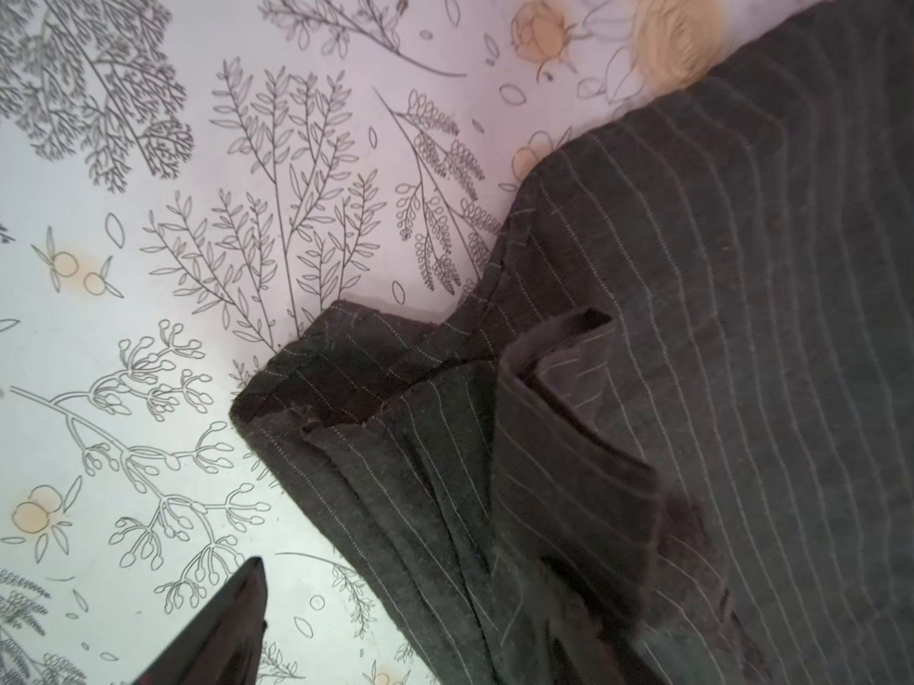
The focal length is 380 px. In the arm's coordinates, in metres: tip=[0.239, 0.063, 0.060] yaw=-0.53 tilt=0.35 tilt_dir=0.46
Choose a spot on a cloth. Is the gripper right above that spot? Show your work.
Cloth: pixel (753, 436)
Where the gripper would land: (379, 509)
Offset right in the picture ≈ 0.153 m
Offset up in the picture ≈ 0.011 m
Picture right, in the arm's axes = (cos(yaw), sin(yaw)) = (cos(-0.53), sin(-0.53)) = (0.863, -0.506)
Picture up, in the arm's axes = (-sin(yaw), cos(yaw)) = (0.506, 0.863)
Move = offset right × picture right + offset up × picture up = 0.153 × (0.863, -0.506) + 0.011 × (0.506, 0.863) = (0.138, -0.068) m
Goal = tip + move = (0.239, 0.063) + (0.138, -0.068) = (0.377, -0.005) m
Distance to move = √(0.138² + (-0.068)²) = 0.154 m
Lined up (within 0.02 m)? 0.154 ≥ 0.02, so no
